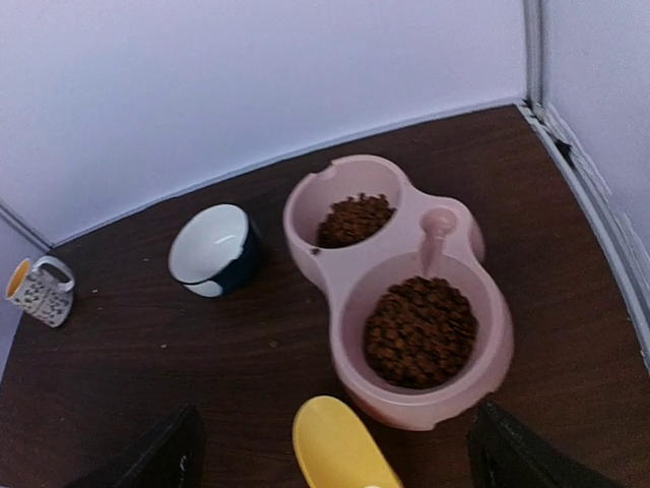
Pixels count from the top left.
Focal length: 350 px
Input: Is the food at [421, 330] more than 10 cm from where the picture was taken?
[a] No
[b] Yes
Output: [b]
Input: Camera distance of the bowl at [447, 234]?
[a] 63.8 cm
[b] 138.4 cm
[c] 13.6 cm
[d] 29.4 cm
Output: [d]
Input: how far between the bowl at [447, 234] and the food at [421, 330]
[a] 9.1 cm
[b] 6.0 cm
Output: [a]
